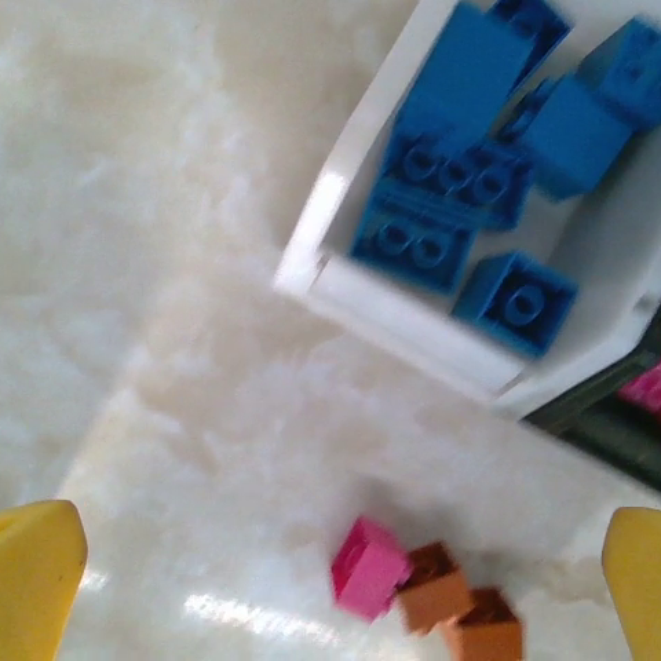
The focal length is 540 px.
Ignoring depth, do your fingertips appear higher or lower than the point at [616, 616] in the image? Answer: higher
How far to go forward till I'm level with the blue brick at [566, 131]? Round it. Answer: approximately 17 centimeters
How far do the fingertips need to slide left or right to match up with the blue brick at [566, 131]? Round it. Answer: 9 centimeters to the right
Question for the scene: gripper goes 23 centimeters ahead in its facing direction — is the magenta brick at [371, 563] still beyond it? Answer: no
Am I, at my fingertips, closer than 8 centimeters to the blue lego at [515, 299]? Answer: no
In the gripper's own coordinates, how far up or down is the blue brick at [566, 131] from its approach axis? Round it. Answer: 5 centimeters up
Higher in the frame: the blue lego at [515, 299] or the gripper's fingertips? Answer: the blue lego at [515, 299]
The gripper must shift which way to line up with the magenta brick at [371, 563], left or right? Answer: right
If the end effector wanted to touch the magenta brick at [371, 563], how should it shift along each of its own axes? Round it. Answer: 1 centimeter to the right, 12 centimeters down, 9 centimeters forward
